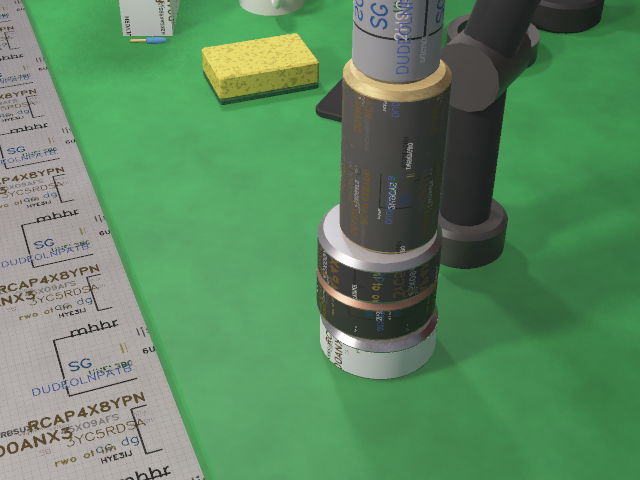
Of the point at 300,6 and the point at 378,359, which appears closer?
the point at 378,359

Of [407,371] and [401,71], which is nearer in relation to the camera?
[401,71]

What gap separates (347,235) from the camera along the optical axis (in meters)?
0.689

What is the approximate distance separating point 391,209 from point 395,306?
0.078 metres

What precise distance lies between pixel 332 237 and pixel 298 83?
38.8 centimetres

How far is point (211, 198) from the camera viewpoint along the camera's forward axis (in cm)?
91.2

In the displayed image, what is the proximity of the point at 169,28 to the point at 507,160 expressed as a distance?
1.365ft

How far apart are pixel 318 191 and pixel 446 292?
168 millimetres

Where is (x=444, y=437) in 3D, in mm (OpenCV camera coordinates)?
(83, 132, 699)

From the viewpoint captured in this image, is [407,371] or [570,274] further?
[570,274]

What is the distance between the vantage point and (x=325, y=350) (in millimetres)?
751

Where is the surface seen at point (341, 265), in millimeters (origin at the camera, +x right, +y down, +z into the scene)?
(14, 17, 685)

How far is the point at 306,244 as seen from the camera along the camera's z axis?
0.862m

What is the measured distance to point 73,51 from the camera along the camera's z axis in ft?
3.687

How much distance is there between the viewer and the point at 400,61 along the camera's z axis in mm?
602

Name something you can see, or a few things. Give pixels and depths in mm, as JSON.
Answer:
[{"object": "can", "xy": [392, 159], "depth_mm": 634}]

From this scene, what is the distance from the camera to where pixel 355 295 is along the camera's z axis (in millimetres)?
693

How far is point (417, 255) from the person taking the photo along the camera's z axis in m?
0.684
